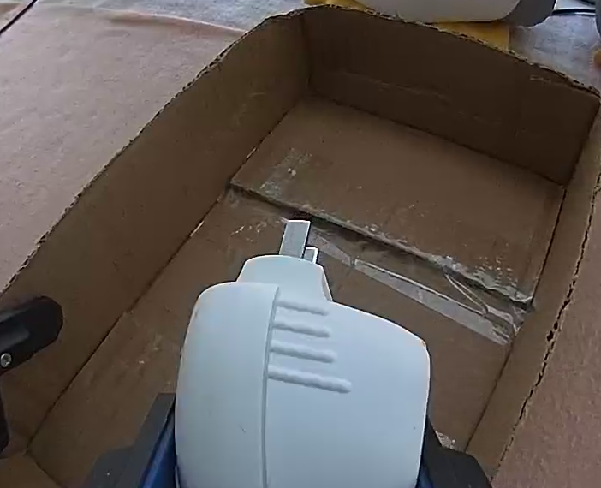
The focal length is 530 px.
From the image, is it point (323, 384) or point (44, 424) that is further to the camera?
point (44, 424)

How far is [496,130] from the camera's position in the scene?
0.245 m

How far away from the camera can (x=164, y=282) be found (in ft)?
0.774

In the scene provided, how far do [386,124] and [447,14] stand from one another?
11.3 cm

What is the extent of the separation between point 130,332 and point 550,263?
7.16 inches

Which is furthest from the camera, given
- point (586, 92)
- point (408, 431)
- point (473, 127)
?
point (473, 127)

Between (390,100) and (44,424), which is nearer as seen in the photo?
(44,424)

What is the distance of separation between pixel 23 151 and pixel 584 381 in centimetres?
34.2

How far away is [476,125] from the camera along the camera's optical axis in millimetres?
251

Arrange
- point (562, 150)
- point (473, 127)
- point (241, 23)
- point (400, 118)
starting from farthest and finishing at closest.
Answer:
1. point (241, 23)
2. point (400, 118)
3. point (473, 127)
4. point (562, 150)

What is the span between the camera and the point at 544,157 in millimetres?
237

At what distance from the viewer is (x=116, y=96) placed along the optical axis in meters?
0.327

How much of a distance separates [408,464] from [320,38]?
230mm

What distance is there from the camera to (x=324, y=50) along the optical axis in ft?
0.882

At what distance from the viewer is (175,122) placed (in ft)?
0.725

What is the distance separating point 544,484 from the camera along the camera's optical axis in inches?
6.76

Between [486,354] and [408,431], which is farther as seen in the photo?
[486,354]

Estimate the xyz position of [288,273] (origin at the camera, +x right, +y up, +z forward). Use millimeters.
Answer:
(-3, -6, 116)

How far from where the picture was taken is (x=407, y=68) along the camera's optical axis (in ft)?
0.825

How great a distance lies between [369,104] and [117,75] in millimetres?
181

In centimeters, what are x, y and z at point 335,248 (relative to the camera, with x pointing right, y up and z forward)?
(1.6, -0.2, 23.6)

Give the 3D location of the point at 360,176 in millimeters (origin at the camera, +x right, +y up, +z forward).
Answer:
(30, 33, 257)

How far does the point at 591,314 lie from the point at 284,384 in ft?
0.588
